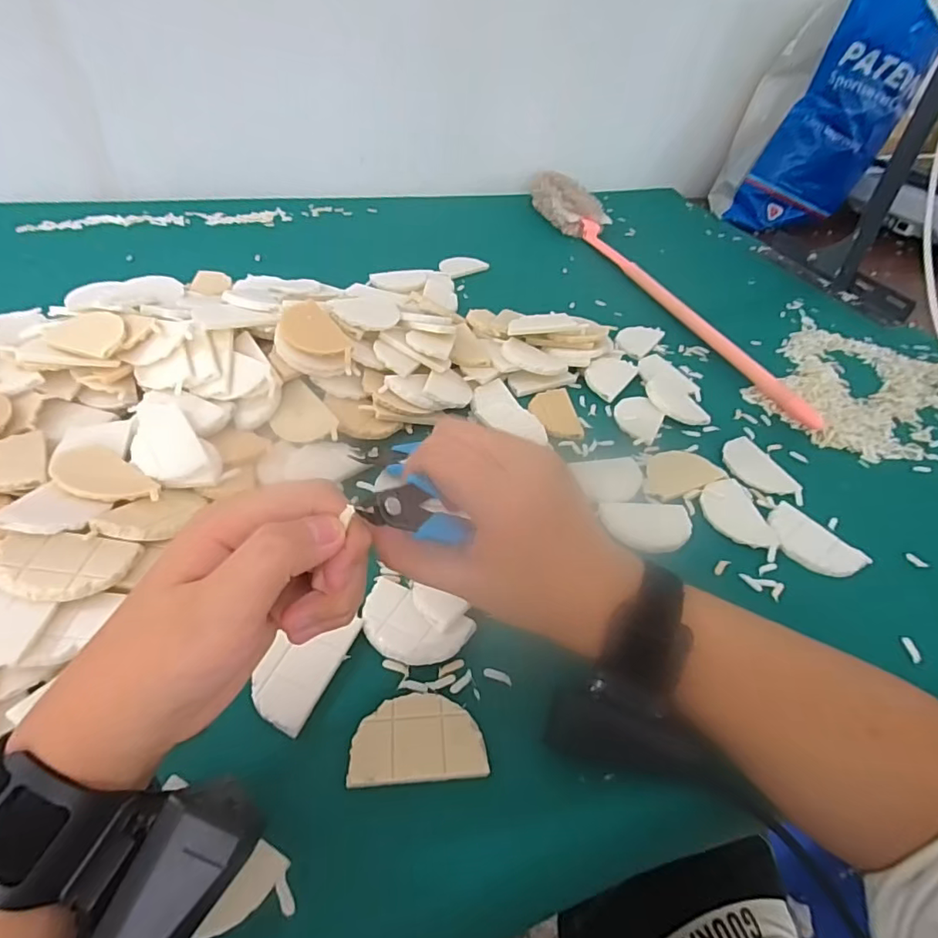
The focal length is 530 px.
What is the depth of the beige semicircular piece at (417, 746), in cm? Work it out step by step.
Endpoints: (349, 752), (484, 741)
Physical span ≈ 7.0 cm
Span in the image = √((484 - 349)² + (752 - 741)²) = 135 px
Distance = focal length × physical span / span in the image = 530 × 7.0 / 135 = 27.5 cm
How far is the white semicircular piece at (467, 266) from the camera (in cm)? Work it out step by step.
Endpoints: (439, 272), (487, 263)
Physical span ≈ 6.6 cm
Span in the image = √((487 - 439)² + (272 - 263)²) = 49 px
Distance = focal length × physical span / span in the image = 530 × 6.6 / 49 = 71.4 cm
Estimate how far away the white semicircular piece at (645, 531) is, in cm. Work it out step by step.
Endpoints: (604, 525), (692, 525)
Physical span ≈ 6.7 cm
Span in the image = 692 - 604 = 88 px
Distance = focal length × physical span / span in the image = 530 × 6.7 / 88 = 40.4 cm
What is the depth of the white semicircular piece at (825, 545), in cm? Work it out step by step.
Endpoints: (768, 514), (857, 572)
Physical span ≈ 7.9 cm
Span in the image = √((857 - 768)² + (572 - 514)²) = 106 px
Distance = focal length × physical span / span in the image = 530 × 7.9 / 106 = 39.5 cm
